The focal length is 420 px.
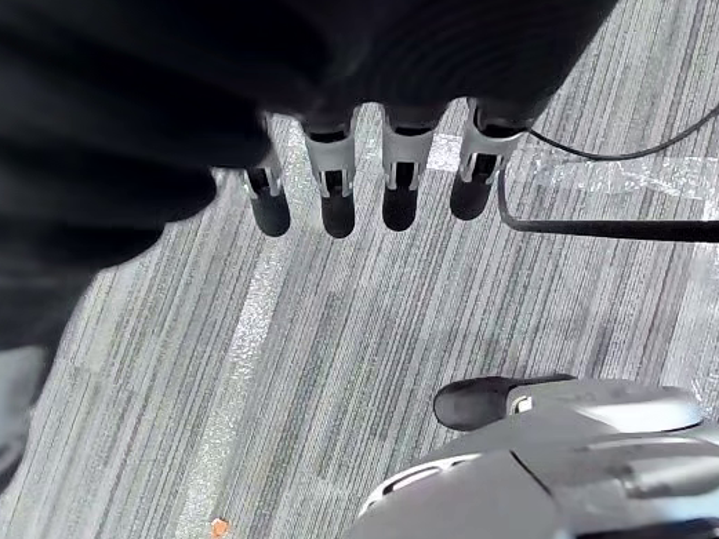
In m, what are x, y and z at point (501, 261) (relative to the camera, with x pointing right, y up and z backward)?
(0.207, 0.011, -0.635)

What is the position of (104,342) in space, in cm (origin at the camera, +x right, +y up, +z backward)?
(-48.3, -13.8, -74.3)

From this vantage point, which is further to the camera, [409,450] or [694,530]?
[409,450]

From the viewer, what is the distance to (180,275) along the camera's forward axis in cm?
74.3

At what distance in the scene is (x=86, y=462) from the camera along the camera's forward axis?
2.261 feet

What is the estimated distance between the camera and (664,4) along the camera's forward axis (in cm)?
68.3

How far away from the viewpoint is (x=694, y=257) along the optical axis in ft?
1.95

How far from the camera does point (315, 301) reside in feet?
2.22

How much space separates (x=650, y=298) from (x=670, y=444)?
0.57 metres

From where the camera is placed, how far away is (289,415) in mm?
637

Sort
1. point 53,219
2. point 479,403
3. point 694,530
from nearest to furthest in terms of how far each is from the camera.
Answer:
point 53,219 → point 694,530 → point 479,403

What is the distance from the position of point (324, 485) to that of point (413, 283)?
332 millimetres

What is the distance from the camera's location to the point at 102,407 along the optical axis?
2.328ft

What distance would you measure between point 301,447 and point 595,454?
0.57 metres

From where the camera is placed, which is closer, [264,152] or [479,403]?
[264,152]

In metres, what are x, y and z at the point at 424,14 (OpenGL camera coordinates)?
(0.009, 0.037, -0.064)

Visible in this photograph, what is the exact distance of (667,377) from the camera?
564mm

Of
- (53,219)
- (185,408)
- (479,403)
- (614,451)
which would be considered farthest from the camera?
(185,408)

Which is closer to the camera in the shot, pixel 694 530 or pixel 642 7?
pixel 694 530

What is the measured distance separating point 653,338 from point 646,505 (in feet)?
1.92

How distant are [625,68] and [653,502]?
2.484 ft

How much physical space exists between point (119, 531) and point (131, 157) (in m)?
0.83

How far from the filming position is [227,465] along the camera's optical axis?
2.090 feet
